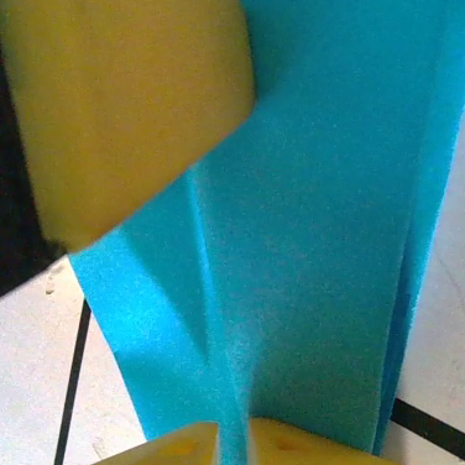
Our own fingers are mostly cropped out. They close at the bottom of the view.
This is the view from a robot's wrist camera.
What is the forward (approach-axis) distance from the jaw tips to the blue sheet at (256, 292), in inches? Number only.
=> 0.5
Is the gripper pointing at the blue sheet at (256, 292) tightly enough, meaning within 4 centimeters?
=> Yes.
